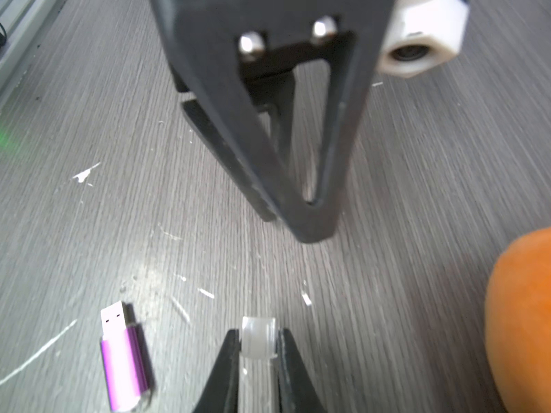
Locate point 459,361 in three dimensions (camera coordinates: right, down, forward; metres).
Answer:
(0.090, 0.071, 0.119)

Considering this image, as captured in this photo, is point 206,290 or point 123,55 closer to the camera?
point 206,290

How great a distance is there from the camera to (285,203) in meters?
0.080

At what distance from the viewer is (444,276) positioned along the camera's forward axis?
0.136 meters

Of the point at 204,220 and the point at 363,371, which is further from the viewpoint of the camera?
the point at 204,220

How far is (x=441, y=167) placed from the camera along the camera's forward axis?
0.548ft

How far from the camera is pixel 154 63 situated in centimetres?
21.8

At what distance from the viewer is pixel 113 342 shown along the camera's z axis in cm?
11.4

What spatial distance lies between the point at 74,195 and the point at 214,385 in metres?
0.166

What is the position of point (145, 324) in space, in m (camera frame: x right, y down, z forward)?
(-0.073, 0.061, 0.125)

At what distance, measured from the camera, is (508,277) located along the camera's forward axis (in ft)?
0.336

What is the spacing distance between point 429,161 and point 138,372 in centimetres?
21.4

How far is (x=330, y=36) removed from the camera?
0.066 meters

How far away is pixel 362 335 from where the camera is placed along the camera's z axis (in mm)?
123

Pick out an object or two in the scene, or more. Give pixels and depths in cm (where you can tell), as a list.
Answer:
- purple usb drive (125, 360): 11.1 cm
- grey table (425, 171): 16.6 cm
- small clear cover (260, 345)

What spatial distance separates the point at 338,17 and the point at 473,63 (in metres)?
0.224

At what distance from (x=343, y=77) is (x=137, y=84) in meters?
0.210
